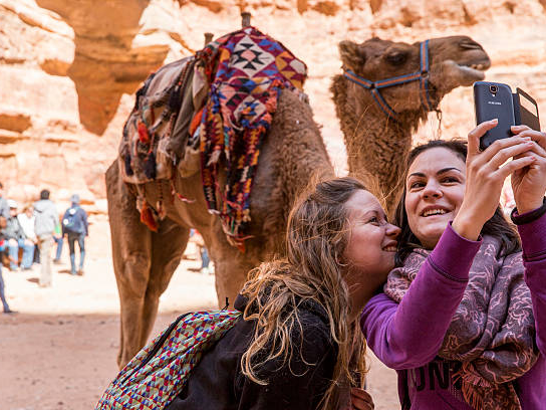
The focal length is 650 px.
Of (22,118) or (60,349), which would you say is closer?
(60,349)

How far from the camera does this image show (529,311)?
1289mm

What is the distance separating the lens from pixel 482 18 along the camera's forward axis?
975 inches

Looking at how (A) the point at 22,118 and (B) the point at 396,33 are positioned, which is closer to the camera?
(A) the point at 22,118

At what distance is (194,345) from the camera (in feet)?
5.14

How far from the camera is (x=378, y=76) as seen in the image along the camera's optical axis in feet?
12.6

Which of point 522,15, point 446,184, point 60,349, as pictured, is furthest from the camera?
point 522,15

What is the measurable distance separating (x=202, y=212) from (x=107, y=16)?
14.9 m

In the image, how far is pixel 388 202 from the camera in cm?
349

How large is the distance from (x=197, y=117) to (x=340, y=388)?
2656 millimetres

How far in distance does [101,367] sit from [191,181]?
293 cm

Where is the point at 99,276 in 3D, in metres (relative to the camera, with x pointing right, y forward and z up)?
(-3.44, 12.92, -1.43)

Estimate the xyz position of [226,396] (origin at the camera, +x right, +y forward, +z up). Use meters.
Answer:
(-0.11, 1.48, -0.44)

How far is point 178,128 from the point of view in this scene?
4.05 m

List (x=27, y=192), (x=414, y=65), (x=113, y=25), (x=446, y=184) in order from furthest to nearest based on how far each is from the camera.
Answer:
(x=113, y=25)
(x=27, y=192)
(x=414, y=65)
(x=446, y=184)

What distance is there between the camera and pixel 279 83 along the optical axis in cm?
382

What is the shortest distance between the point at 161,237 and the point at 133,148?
0.90 m

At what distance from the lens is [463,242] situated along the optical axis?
1174 millimetres

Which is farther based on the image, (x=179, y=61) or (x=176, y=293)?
(x=176, y=293)

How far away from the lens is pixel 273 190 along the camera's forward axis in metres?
3.49

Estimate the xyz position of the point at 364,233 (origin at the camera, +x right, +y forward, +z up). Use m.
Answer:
(0.22, 1.58, -0.07)

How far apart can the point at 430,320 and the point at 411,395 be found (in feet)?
1.29

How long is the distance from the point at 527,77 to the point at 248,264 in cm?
2217
